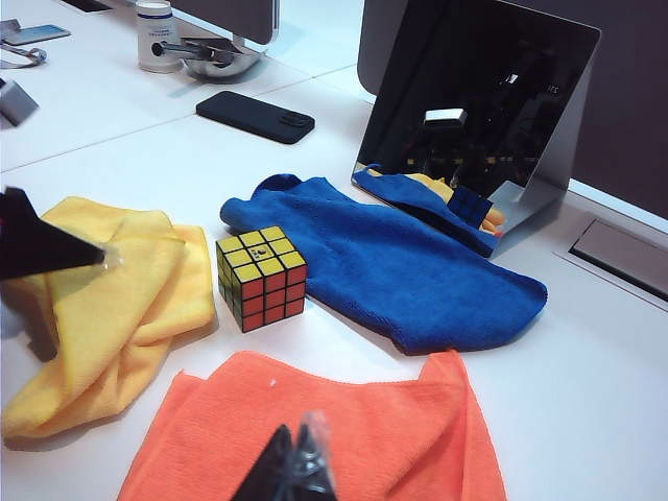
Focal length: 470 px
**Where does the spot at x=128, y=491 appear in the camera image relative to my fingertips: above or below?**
below

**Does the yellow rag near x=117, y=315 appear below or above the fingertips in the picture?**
above

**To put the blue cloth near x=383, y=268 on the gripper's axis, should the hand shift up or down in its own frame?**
down

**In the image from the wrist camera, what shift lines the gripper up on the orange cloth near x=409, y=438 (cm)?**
right by 4.9 centimetres / down by 17.0 centimetres

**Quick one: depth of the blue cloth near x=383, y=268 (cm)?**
46.3 centimetres

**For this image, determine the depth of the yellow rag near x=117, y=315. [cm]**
34.1 centimetres

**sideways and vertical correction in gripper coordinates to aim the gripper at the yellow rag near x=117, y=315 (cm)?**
left by 15.5 centimetres / down by 13.7 centimetres

